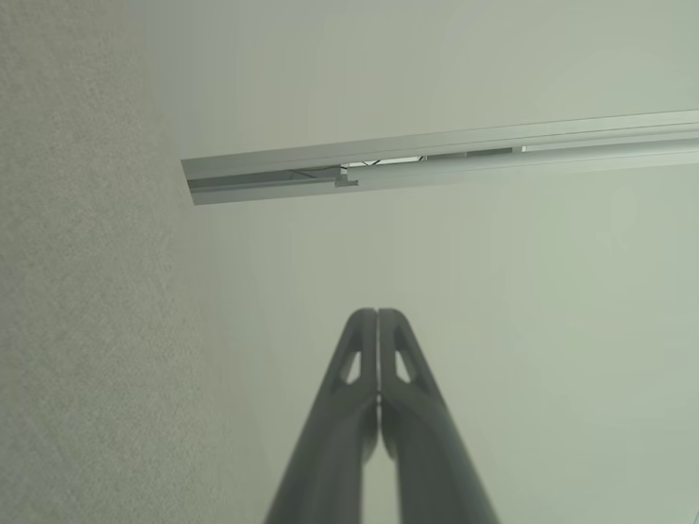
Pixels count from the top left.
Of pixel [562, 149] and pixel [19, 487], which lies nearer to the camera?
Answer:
Pixel [19, 487].
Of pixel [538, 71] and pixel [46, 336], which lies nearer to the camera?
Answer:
Pixel [46, 336].
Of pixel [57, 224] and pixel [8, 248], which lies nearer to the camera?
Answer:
Pixel [8, 248].
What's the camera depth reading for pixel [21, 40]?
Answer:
~19.5 cm.
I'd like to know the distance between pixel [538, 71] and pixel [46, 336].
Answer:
~52.5 cm.
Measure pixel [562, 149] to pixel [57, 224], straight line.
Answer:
~54.9 cm.
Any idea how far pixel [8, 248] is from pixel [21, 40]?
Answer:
~8.9 cm.
